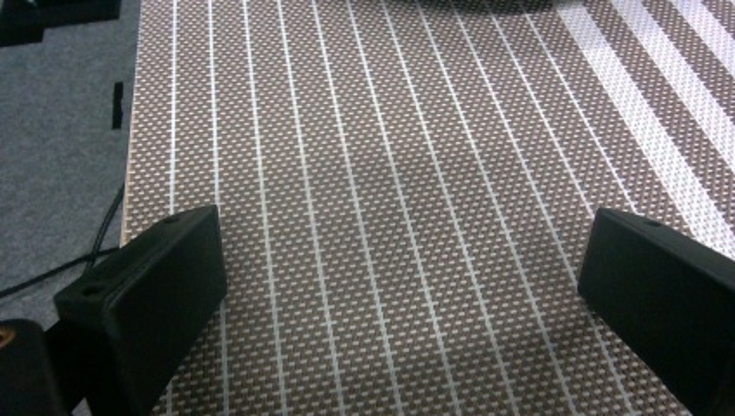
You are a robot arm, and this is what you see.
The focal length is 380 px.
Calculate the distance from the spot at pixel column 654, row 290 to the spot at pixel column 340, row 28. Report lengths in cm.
12 centimeters.

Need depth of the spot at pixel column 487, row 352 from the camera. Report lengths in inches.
4 inches.

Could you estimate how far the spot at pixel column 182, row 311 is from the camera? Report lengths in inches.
3 inches.

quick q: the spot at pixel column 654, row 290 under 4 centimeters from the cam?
Nope.

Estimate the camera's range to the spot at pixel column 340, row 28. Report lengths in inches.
5 inches.

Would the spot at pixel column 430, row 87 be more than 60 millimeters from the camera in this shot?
Yep.

